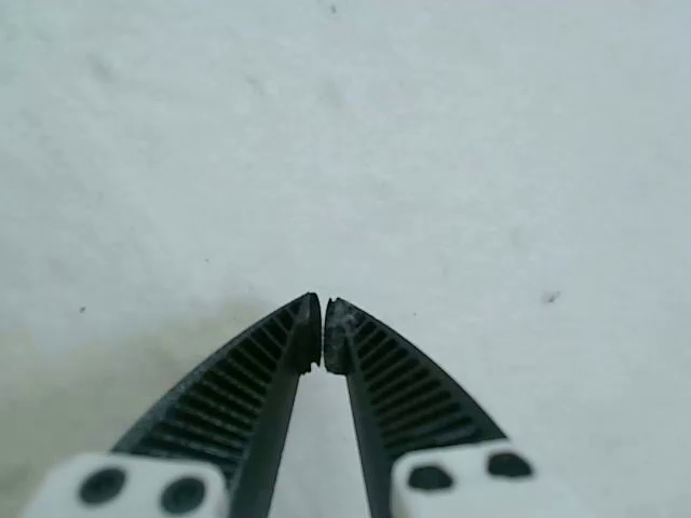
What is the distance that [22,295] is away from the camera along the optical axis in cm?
14.7

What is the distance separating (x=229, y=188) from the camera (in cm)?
15.9

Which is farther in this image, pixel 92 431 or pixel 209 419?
pixel 92 431

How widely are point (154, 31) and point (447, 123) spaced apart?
104 millimetres

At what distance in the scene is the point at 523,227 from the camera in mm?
182

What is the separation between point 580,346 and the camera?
0.182 meters

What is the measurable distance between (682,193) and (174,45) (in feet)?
0.663

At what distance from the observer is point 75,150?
153mm

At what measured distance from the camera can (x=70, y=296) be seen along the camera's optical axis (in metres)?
0.149

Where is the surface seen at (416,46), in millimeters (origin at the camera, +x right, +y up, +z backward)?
(28, 75, -180)

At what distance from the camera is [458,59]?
0.600ft

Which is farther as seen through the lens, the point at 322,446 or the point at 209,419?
the point at 322,446

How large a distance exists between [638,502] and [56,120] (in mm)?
242

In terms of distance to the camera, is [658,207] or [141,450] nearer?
[141,450]

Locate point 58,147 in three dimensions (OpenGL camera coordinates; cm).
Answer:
(-8.6, 3.2, -15.2)

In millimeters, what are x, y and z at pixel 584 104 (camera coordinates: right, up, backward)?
(96, 58, -193)

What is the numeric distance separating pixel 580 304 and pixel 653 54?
111 mm

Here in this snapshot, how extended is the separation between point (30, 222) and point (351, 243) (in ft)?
0.324

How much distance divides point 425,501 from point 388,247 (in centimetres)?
10.1

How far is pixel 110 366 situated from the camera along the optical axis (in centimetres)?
15.0

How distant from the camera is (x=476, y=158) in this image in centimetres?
18.1
